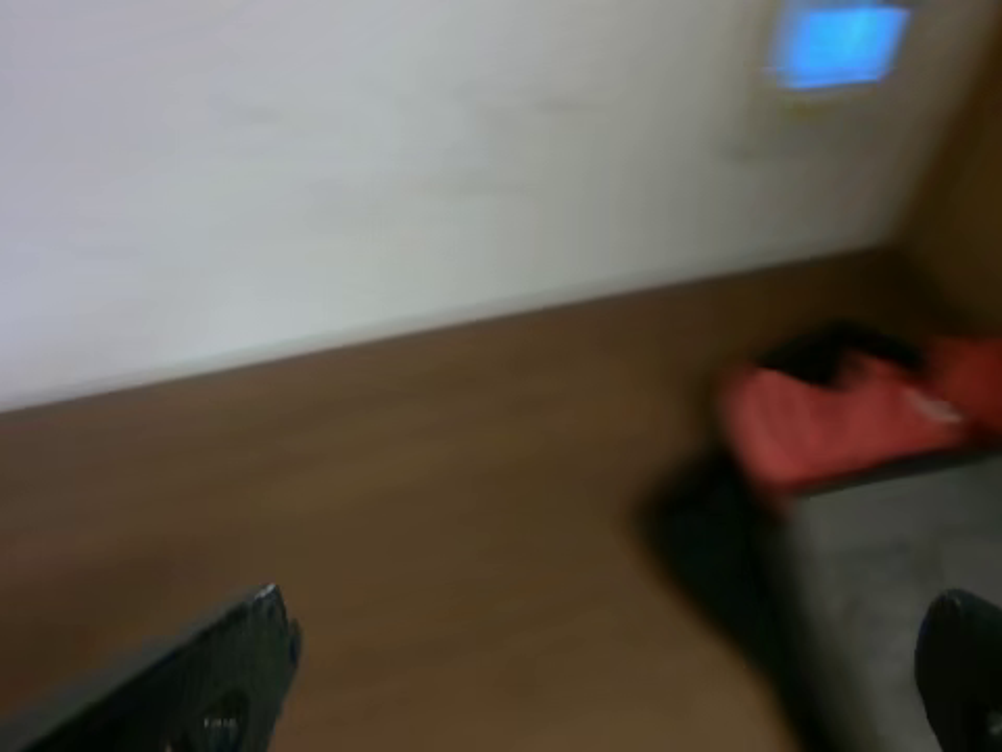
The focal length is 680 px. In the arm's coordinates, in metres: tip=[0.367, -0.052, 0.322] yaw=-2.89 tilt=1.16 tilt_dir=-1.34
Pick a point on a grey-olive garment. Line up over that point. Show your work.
Grey-olive garment: at (986, 554)
Going straight down, the gripper lands: below the image
Offset right in the image: about 0.251 m
Offset up in the image: about 0.160 m
Image right, in the arm's axes = (cos(yaw), sin(yaw)) = (cos(-2.89), sin(-2.89)) = (-0.969, -0.249)
Image up, in the arm's axes = (-sin(yaw), cos(yaw)) = (0.249, -0.969)
Move = offset right * image right + offset up * image up = 0.251 * (-0.969, -0.249) + 0.160 * (0.249, -0.969) = (-0.203, -0.218) m
Goal = tip + move = (0.367, -0.052) + (-0.203, -0.218) = (0.164, -0.270) m
Distance to move = sqrt((-0.203)^2 + (-0.218)^2) = 0.298 m
Lined up before moving (within 0.02 m)? 0.298 >= 0.02, so no
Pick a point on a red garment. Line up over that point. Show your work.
Red garment: at (859, 427)
Going straight down, the gripper lands: below the image
Offset right in the image: about 0.197 m
Offset up in the image: about 0.260 m
Image right, in the arm's axes = (cos(yaw), sin(yaw)) = (cos(-2.89), sin(-2.89)) = (-0.969, -0.249)
Image up, in the arm's axes = (-sin(yaw), cos(yaw)) = (0.249, -0.969)
Move = offset right * image right + offset up * image up = 0.197 * (-0.969, -0.249) + 0.260 * (0.249, -0.969) = (-0.126, -0.301) m
Goal = tip + move = (0.367, -0.052) + (-0.126, -0.301) = (0.241, -0.353) m
Distance to move = sqrt((-0.126)^2 + (-0.301)^2) = 0.326 m
Lined up before moving (within 0.02 m)? 0.326 >= 0.02, so no
